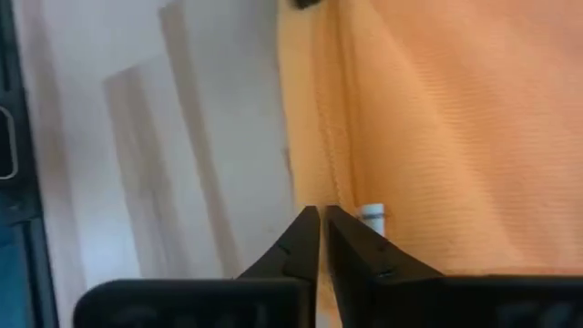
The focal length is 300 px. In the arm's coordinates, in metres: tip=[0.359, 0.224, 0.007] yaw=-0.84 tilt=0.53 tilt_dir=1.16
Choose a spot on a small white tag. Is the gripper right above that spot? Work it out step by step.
Small white tag: pixel (373, 217)
Where the gripper would land: (327, 213)
Offset right in the image ≈ 0.019 m
Offset up in the image ≈ -0.001 m
Image right, in the arm's axes = (cos(yaw), sin(yaw)) = (cos(-0.84), sin(-0.84)) = (0.667, -0.745)
Image up, in the arm's axes = (-sin(yaw), cos(yaw)) = (0.745, 0.667)
Move = offset right × image right + offset up × image up = 0.019 × (0.667, -0.745) + (-0.001) × (0.745, 0.667) = (0.012, -0.015) m
Target = tip + move = (0.359, 0.224) + (0.012, -0.015) = (0.371, 0.209) m
Length of the move = √(0.012² + (-0.015)²) = 0.019 m
Lined up (within 0.02 m)? 0.019 < 0.02, so yes
